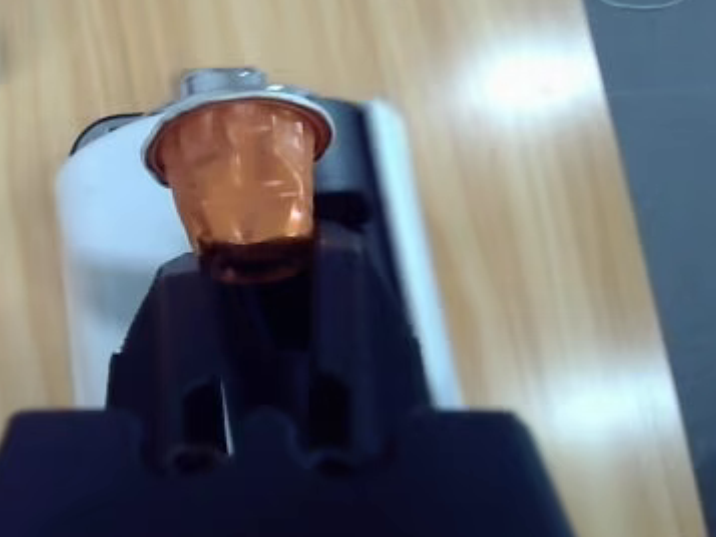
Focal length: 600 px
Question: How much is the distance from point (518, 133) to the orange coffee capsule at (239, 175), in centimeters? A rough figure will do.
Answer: 39 cm

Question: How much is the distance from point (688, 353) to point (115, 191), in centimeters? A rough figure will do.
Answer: 170 cm

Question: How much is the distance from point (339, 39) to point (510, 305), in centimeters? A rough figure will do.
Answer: 22 cm

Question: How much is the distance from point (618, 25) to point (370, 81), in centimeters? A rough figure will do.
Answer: 149 cm

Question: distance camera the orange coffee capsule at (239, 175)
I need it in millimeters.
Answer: 104 mm

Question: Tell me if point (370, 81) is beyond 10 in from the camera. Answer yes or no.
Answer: Yes

